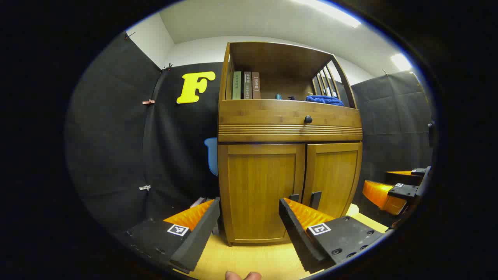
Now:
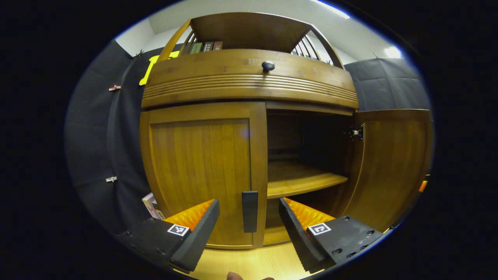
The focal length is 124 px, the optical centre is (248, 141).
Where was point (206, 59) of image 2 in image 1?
[267, 108]
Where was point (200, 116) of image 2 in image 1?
[267, 152]
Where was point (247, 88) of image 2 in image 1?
[296, 134]
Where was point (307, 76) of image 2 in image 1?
[329, 123]
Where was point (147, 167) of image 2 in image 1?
[221, 185]
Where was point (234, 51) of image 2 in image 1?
[284, 102]
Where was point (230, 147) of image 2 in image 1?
[284, 171]
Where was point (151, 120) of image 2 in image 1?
[229, 152]
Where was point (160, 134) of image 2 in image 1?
[237, 162]
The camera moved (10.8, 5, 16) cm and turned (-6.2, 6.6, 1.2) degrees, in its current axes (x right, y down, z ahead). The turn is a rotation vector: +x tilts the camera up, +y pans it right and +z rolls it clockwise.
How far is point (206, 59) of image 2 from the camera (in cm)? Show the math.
Match in image 1: (267, 108)
Lens distortion: too large to triangulate
Depth ≈ 21.0 cm
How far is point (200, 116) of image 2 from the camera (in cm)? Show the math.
Match in image 1: (267, 152)
Lens distortion: too large to triangulate
Depth ≈ 22.0 cm
